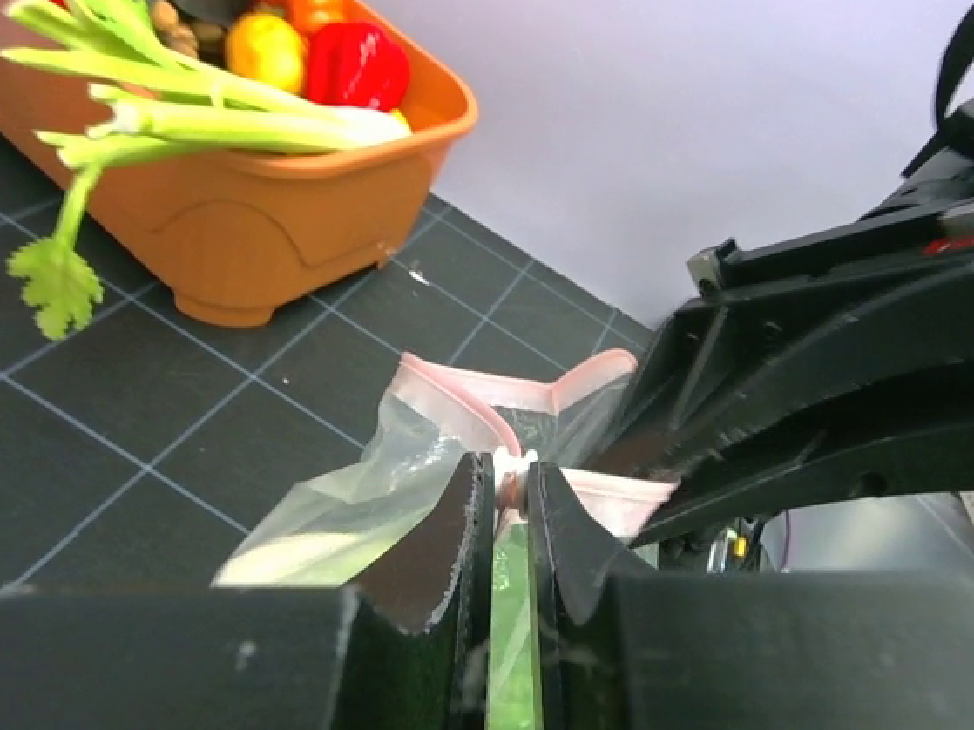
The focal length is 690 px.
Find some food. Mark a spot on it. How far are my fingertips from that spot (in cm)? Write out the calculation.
Where the fingertips would meet: at (510, 472), depth ≈ 14.9 cm
Food: at (263, 44), depth ≈ 53.3 cm
Ahead = object depth − fingertip depth = 53.3 − 14.9 = 38.4 cm
Right of the fingertips ≈ -20.3 cm
Down from the fingertips ≈ -28.9 cm
Straight-line distance = √(ahead² + right² + down²) = √(38.4² + (-20.3)² + (-28.9)²) = 52.2 cm
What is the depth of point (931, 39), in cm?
56.7
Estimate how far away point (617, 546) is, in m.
0.093
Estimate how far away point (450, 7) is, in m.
0.677
